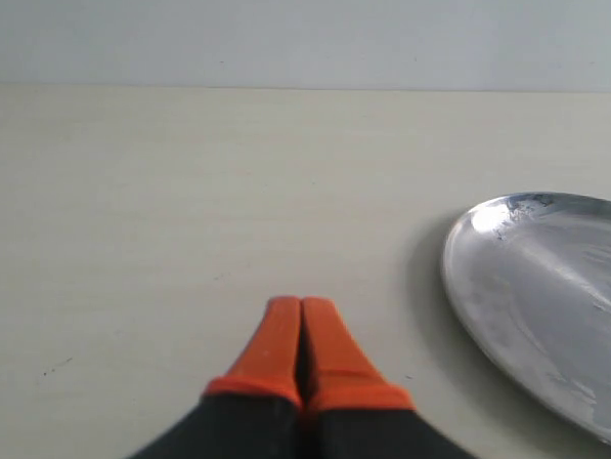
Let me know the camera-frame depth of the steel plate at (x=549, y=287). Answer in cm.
37 cm

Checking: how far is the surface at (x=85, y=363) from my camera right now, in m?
0.30 m

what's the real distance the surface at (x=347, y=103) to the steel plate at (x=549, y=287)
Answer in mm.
337 mm

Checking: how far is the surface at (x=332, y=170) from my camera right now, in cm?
49 cm

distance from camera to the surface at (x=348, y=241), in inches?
16 in

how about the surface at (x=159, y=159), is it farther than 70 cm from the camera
no

